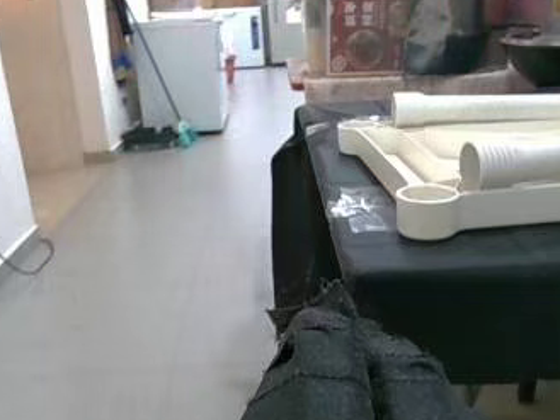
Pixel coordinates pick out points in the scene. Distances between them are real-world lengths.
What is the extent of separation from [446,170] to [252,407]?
674 millimetres

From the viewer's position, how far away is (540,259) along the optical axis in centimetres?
53.8

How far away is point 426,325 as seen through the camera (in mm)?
516

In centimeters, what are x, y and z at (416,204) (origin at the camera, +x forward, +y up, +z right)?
(57.8, 0.4, 11.4)

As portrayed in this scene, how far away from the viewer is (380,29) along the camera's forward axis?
1.65m

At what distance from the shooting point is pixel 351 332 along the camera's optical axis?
0.09 meters

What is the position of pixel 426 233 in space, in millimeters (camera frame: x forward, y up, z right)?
(581, -21, 123)

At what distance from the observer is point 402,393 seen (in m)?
0.08

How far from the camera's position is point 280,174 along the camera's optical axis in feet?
4.56

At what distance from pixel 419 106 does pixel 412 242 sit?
34.3 centimetres

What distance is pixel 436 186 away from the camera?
0.61 meters

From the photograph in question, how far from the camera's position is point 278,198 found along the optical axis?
141.2 centimetres

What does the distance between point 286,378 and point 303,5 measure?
1.66 meters

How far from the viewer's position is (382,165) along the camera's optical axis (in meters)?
0.77

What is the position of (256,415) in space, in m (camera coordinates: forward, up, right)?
(0.077, -0.023, -0.003)
